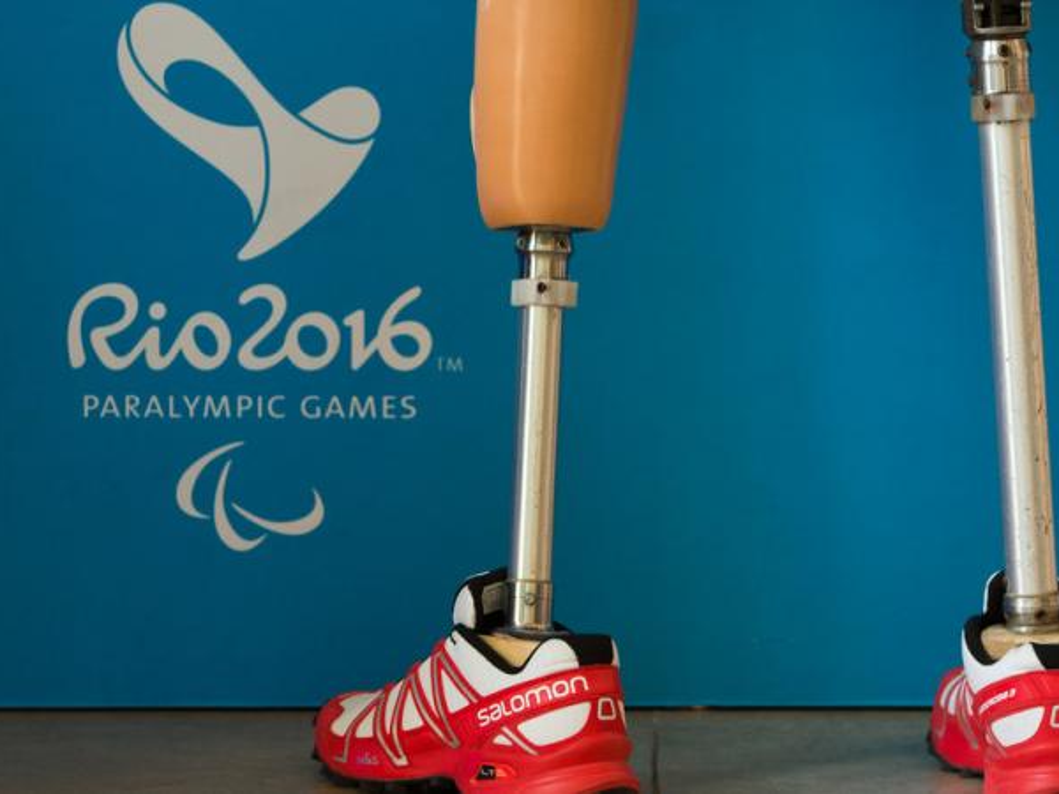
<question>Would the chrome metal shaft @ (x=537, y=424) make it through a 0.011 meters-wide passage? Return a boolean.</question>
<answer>false</answer>
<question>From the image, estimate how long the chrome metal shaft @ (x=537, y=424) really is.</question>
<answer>about 0.28 meters</answer>
